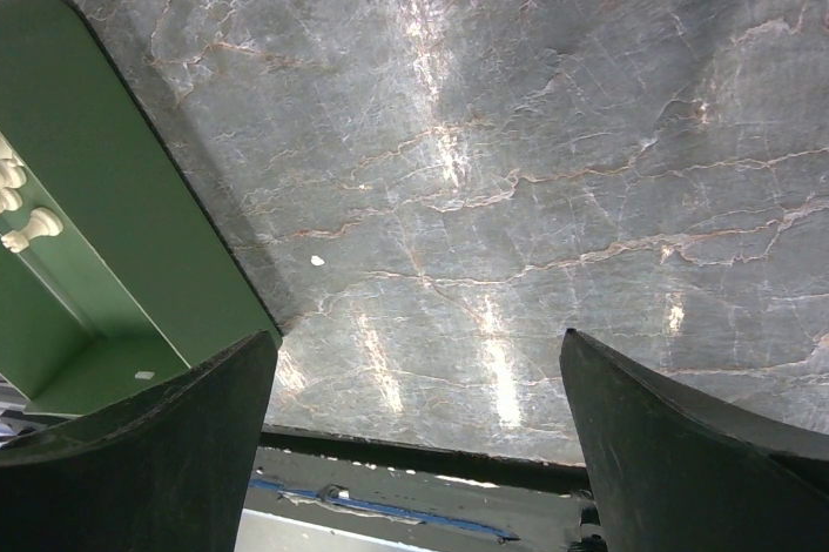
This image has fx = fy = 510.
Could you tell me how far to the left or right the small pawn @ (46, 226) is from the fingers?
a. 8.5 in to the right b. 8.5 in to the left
b

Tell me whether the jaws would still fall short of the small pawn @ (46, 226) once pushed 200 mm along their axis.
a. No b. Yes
a

